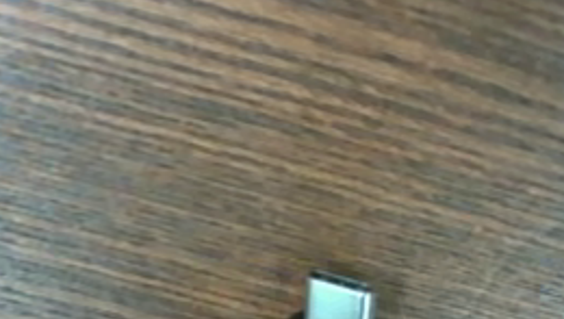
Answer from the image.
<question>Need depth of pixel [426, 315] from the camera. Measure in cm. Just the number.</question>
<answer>8.1</answer>
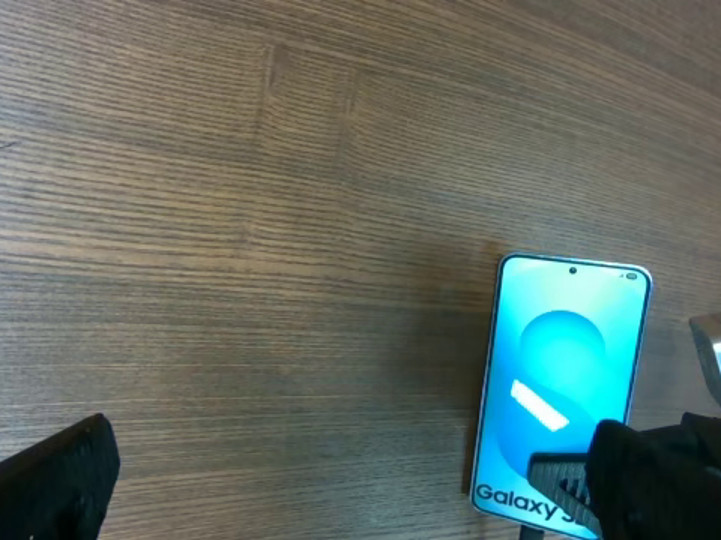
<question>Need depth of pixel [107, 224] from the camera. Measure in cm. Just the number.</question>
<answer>18.2</answer>
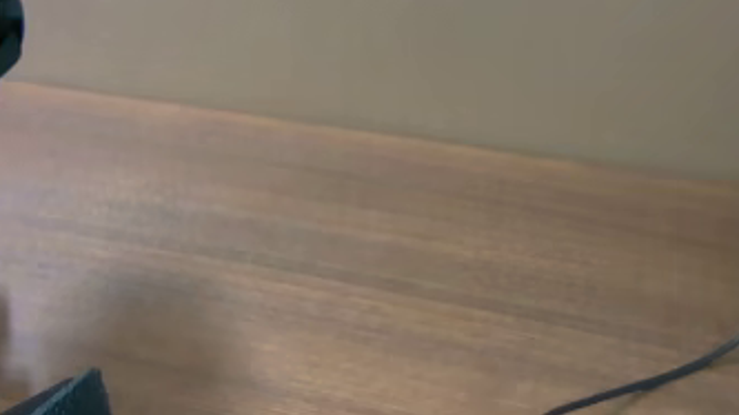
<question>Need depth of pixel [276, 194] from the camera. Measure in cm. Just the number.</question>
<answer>54.1</answer>
